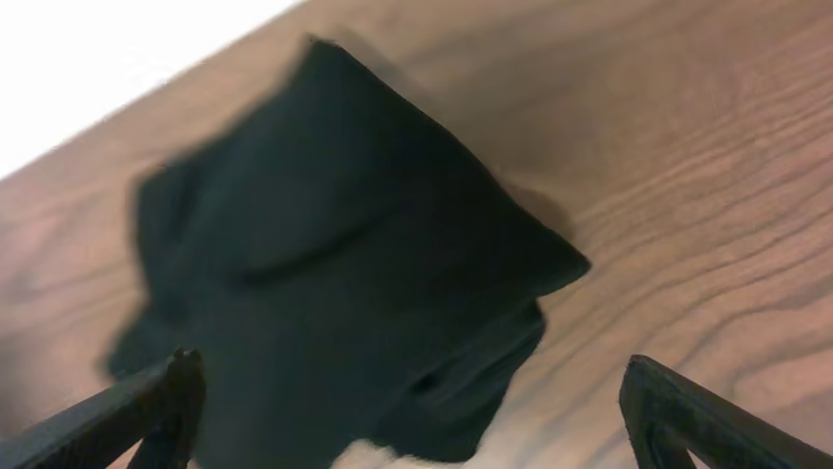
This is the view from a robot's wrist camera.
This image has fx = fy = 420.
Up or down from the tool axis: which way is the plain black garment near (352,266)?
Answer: Down.
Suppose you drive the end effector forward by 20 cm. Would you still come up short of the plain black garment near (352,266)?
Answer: No.
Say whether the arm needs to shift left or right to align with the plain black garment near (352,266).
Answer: left
